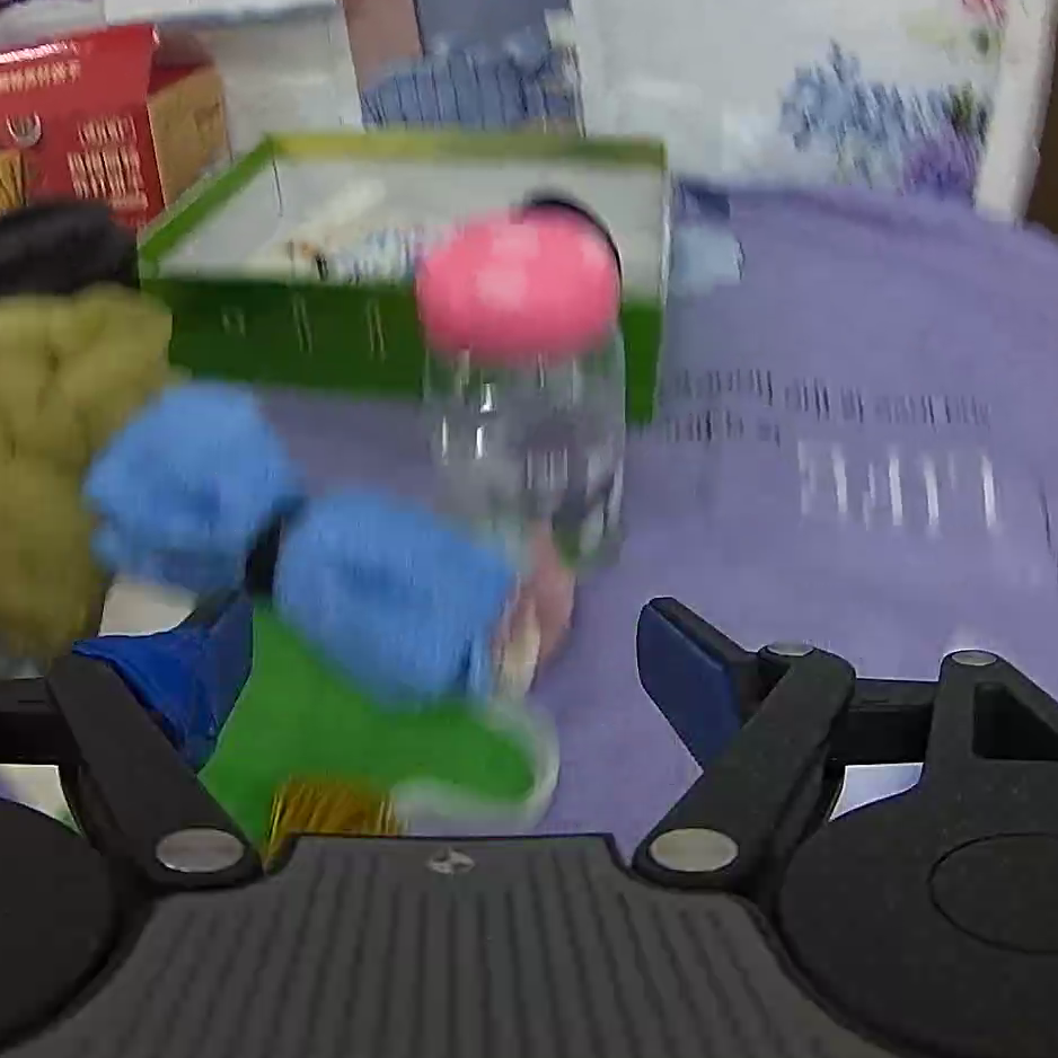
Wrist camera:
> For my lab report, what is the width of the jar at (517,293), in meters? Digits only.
0.068
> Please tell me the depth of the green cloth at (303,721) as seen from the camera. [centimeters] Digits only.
23.0
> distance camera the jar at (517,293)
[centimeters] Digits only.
24.8
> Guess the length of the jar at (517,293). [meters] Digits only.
0.117
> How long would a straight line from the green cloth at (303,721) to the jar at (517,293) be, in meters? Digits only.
0.141
